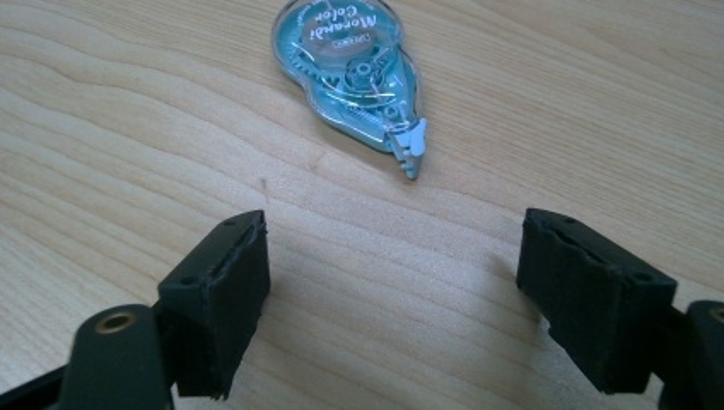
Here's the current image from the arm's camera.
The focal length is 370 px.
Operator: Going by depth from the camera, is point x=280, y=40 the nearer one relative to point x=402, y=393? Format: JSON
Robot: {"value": false}
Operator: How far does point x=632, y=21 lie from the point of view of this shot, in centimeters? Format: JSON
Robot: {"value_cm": 17}
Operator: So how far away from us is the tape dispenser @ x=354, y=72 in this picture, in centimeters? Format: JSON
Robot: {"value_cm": 13}
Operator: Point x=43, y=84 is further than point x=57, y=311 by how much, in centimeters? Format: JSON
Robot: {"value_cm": 4}
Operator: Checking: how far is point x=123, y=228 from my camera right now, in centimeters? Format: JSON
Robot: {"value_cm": 11}
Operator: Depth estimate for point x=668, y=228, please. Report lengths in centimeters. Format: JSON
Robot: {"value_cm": 12}
